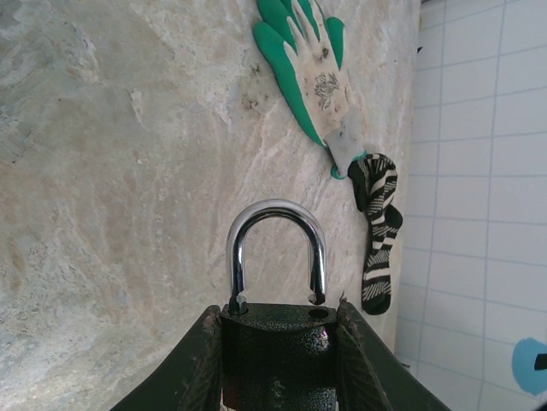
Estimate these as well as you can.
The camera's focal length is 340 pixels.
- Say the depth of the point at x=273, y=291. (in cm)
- 33.8 centimetres or so.
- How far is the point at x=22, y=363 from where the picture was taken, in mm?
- I'd estimate 186 millimetres.
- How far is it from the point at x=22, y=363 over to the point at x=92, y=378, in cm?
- approx 4.3 centimetres
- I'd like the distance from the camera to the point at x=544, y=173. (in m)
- Its depth is about 0.527 metres.
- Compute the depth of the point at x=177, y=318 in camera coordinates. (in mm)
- The point at x=177, y=318 sits about 258 millimetres away.
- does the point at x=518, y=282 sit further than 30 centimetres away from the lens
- yep
